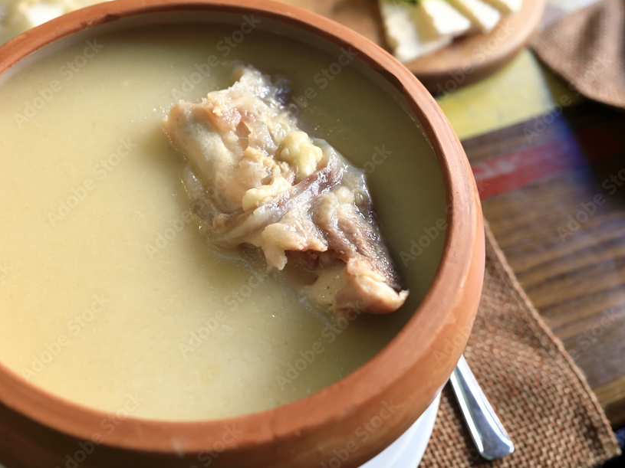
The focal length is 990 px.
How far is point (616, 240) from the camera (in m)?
0.455
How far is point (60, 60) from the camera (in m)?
0.364
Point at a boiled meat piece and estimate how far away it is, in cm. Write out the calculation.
Pixel: (284, 193)
Edge pixels: (196, 103), (394, 308)
Size in pixels = sqrt((394 - 196)^2 + (308 - 103)^2) = 285 px
True size ≈ 9.7 cm
Depth = focal length * true size / size in pixels = 990 * 9.7 / 285 = 33.7 cm
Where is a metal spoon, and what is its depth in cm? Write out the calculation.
Pixel: (479, 414)
Edge pixels: (457, 362), (500, 456)
Size in pixels = sqrt((500 - 457)^2 + (456 - 362)^2) = 103 px
True size ≈ 4.0 cm
Depth = focal length * true size / size in pixels = 990 * 4.0 / 103 = 38.4 cm
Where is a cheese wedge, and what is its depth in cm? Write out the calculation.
Pixel: (409, 31)
Edge pixels: (379, 4), (432, 52)
Size in pixels = sqrt((432 - 379)^2 + (52 - 4)^2) = 72 px
True size ≈ 3.7 cm
Depth = focal length * true size / size in pixels = 990 * 3.7 / 72 = 50.9 cm
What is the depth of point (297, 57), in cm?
37.7
